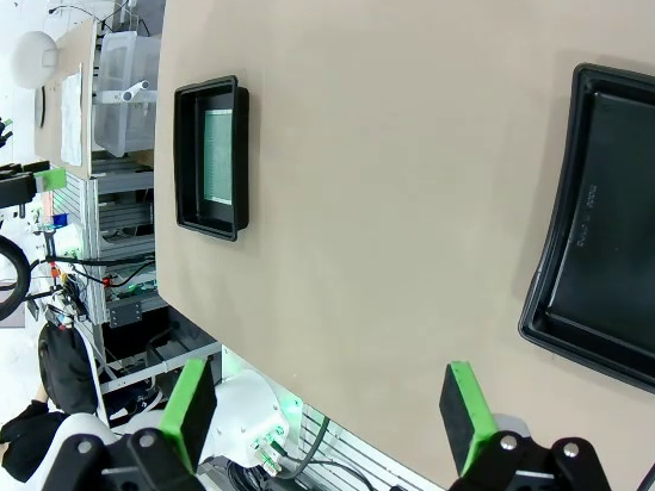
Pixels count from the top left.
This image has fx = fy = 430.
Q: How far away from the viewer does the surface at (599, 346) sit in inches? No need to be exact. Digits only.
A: 10
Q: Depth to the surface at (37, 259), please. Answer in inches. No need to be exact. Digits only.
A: 54
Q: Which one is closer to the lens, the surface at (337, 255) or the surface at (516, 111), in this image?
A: surface at (516, 111)
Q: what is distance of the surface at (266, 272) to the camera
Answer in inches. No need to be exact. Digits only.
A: 20
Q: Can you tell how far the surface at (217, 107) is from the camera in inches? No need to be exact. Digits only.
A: 20
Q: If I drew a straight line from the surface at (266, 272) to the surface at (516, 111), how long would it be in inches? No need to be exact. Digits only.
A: 13
